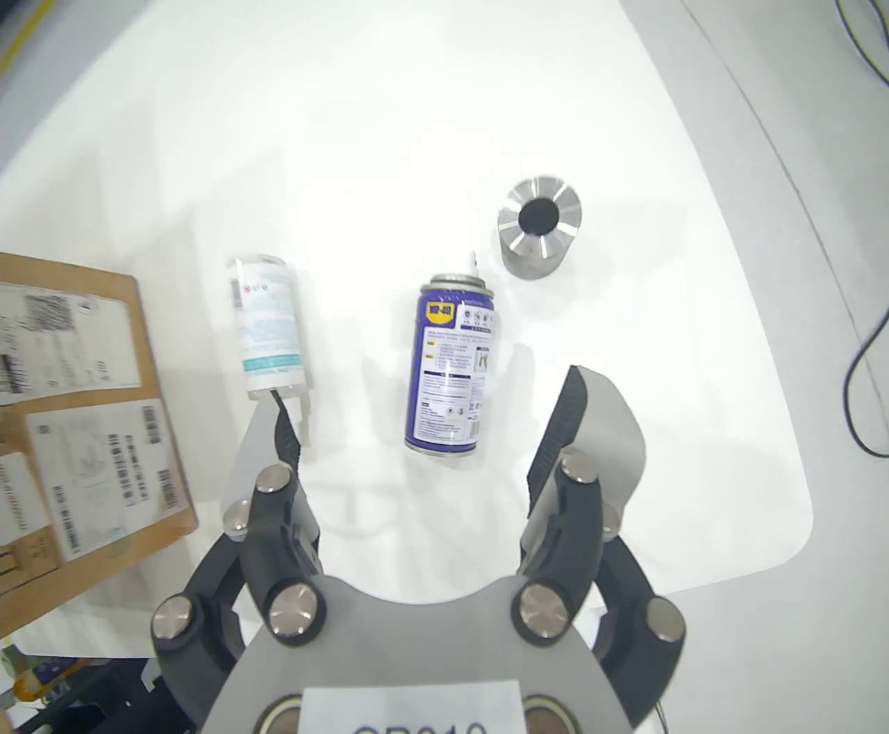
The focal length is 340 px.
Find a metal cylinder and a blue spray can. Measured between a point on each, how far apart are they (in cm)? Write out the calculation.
Metal cylinder: at (538, 220), depth ≈ 15.8 cm
Blue spray can: at (455, 306), depth ≈ 18.0 cm
Gap across the image ≈ 5.5 cm
Depth gap = 18.0 - 15.8 = 2.2 cm
Distance = √(gap across the image² + depth gap²) = √(5.5² + 2.2²) = 5.9 cm
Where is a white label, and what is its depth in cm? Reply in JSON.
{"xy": [106, 462], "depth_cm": 22.8}
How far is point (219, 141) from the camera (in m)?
0.253
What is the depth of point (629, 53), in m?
0.183
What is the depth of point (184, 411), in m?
0.281
